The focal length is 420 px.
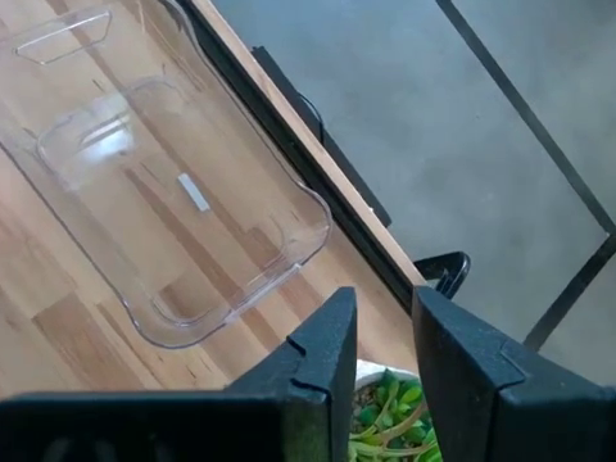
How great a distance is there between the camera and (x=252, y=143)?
1.494ft

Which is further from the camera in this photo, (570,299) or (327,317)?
(570,299)

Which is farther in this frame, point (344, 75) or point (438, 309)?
point (344, 75)

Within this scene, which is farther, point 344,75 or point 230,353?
point 344,75

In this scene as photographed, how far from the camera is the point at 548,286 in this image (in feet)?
4.95

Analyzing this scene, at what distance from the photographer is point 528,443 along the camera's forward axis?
49 mm

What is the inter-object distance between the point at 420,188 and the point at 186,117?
1134mm

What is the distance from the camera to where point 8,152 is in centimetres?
39.9

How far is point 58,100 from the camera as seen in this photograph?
1.369 ft

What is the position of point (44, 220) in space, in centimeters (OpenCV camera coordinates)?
(-23.4, -1.0, 39.5)

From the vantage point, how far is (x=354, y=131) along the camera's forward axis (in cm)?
142.7

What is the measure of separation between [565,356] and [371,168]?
3.337 feet

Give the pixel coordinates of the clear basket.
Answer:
(150, 181)

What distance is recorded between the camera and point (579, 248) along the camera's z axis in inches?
62.33

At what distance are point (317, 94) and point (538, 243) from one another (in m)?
1.01

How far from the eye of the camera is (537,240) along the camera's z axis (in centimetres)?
153.6

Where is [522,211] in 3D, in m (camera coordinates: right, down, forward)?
(0.838, -0.078, 1.547)

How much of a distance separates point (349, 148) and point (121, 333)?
112.7cm
